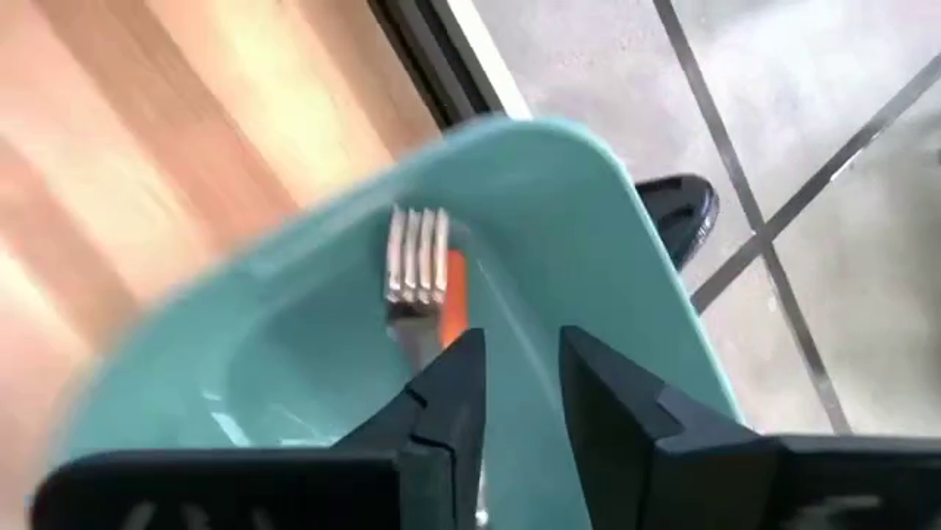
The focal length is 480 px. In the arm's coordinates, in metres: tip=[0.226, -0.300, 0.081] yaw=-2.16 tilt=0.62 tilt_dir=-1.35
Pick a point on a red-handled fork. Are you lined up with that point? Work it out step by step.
Red-handled fork: pixel (430, 280)
Spot straight below the gripper: (424, 329)
Error right in the picture ~ -0.001 m
Error up in the picture ~ 0.017 m
Picture right, in the arm's axes = (cos(yaw), sin(yaw)) = (cos(-2.16), sin(-2.16)) = (-0.556, -0.831)
Picture up, in the arm's axes = (-sin(yaw), cos(yaw)) = (0.831, -0.556)
Move = error right * picture right + error up * picture up = -0.001 * (-0.556, -0.831) + 0.017 * (0.831, -0.556) = (0.015, -0.009) m
Target = tip + move = (0.226, -0.300) + (0.015, -0.009) = (0.241, -0.309) m
Length of the move = sqrt(0.015**2 + (-0.009)**2) = 0.017 m
Lined up (within 0.02 m)? 0.017 < 0.02, so yes
